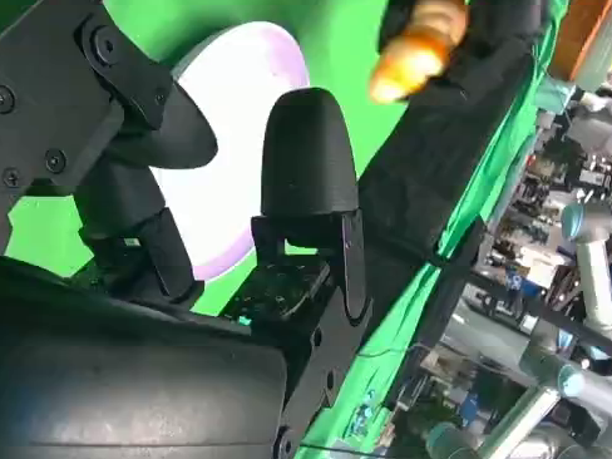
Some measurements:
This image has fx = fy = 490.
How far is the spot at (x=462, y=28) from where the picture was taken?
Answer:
approx. 0.259 metres
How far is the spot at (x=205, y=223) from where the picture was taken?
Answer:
approx. 0.314 metres
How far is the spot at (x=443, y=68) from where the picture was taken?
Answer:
approx. 0.259 metres
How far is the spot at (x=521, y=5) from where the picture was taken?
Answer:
approx. 0.237 metres
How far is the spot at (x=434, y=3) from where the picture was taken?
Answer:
approx. 0.257 metres
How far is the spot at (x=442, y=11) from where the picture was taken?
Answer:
approx. 0.256 metres
